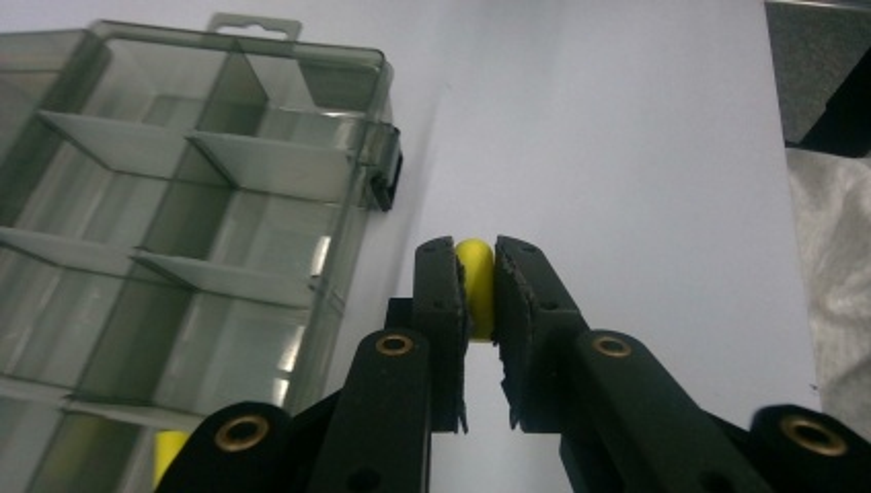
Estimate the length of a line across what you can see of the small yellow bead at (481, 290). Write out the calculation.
True size ≈ 2.2 cm
Opposite edges: (472, 238), (490, 339)
Size in pixels = √((490 − 472)² + (339 − 238)²) = 103 px
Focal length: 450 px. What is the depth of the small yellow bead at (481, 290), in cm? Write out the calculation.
Depth = focal length × true size / size in pixels = 450 × 2.2 / 103 = 9.6 cm
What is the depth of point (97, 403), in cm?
13.6
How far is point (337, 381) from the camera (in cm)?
17.1
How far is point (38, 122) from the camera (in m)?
0.17
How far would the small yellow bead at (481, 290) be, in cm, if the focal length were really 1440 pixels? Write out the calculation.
Depth = focal length × true size / size in pixels = 1440 × 2.2 / 103 = 30.8 cm
